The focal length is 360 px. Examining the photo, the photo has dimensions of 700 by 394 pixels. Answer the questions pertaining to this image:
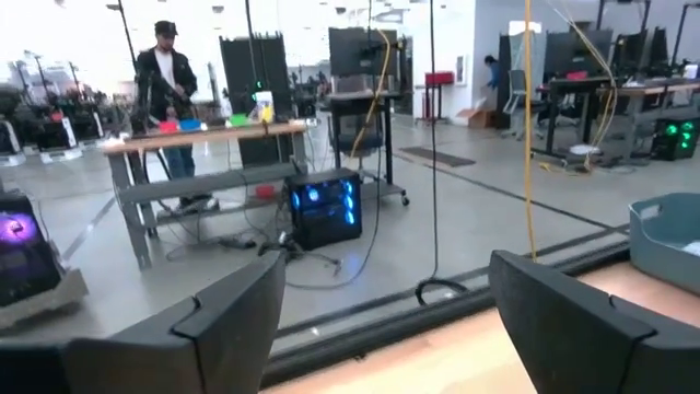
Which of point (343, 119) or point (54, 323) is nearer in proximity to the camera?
point (54, 323)

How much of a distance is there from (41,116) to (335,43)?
10.282 ft

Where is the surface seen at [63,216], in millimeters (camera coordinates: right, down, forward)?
(-2830, 145, 3429)

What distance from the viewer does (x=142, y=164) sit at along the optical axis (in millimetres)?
2673

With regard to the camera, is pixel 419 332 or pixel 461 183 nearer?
pixel 419 332

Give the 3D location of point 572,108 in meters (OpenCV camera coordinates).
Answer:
(2.736, -1.150, 4.373)

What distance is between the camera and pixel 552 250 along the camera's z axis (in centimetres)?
229.5

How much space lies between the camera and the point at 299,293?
2001 millimetres

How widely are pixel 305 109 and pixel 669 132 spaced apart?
404.3 cm

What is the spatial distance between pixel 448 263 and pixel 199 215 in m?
1.81

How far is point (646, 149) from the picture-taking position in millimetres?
4129

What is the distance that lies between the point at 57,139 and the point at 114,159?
213.5 cm

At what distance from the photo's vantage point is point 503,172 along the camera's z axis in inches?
148.24

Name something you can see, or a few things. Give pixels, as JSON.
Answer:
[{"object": "person", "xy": [164, 97]}]

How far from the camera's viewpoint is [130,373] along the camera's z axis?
0.04m

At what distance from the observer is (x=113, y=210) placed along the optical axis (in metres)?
3.49

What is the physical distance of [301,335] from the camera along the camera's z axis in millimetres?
1681

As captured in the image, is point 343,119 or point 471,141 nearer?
point 343,119
